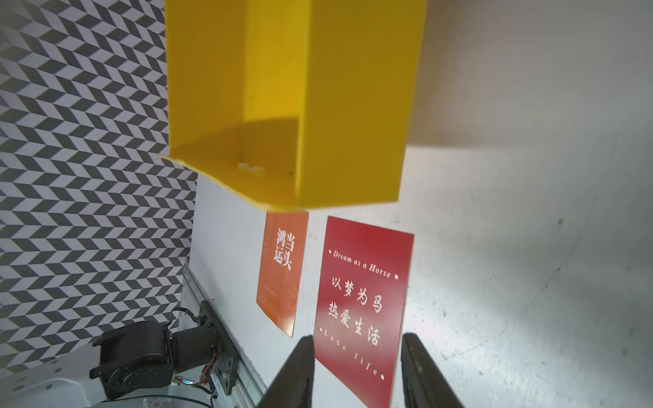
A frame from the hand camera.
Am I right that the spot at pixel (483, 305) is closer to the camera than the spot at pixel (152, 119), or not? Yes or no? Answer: Yes.
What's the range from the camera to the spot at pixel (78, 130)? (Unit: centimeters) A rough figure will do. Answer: 46 centimeters.
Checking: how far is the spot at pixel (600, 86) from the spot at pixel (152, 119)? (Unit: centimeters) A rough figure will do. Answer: 71 centimeters.
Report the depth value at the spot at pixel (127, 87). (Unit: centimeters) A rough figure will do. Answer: 49 centimeters.
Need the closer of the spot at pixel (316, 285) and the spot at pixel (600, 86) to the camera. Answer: The spot at pixel (600, 86).
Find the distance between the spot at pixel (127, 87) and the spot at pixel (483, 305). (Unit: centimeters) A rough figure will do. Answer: 72 centimeters.
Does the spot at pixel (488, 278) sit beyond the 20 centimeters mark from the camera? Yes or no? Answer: No.
